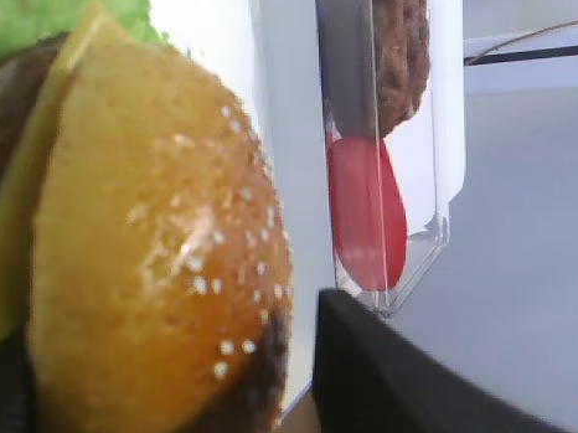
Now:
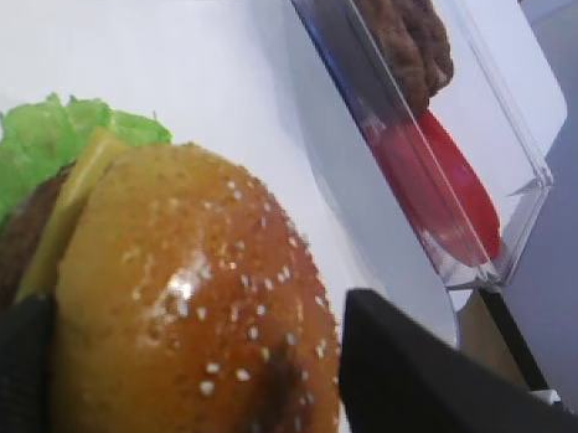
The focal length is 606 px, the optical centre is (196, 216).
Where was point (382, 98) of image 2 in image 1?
[358, 109]
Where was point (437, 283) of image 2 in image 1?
hidden
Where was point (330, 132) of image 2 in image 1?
[297, 121]
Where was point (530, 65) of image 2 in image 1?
[453, 130]
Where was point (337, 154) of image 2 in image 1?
[294, 144]
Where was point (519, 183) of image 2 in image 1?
[422, 230]
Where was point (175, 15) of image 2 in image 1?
out of view
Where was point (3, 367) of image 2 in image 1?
on the gripper
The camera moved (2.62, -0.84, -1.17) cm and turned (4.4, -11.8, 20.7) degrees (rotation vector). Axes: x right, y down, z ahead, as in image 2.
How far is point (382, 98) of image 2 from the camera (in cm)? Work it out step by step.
In image 1: (358, 109)
Lens distortion: small
With the camera's turn undone = (358, 109) rotated by (-4.4, 11.8, -20.7) degrees = (451, 73)
Shift in x = 451 - 382 = 69 px
Pixels from centre = 451 - 196 = 255 px
Depth = (focal length * move right - pixels from centre * move ahead) / shift = (606 * 2.62 - 255 * (-1.17)) / 69 = (1587.72 - (-298.35)) / 69 = 1886.07 / 69 = 27.3 cm
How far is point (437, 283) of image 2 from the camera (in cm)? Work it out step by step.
In image 1: hidden, so can't triangulate
Depth by eye: about 29.2 cm
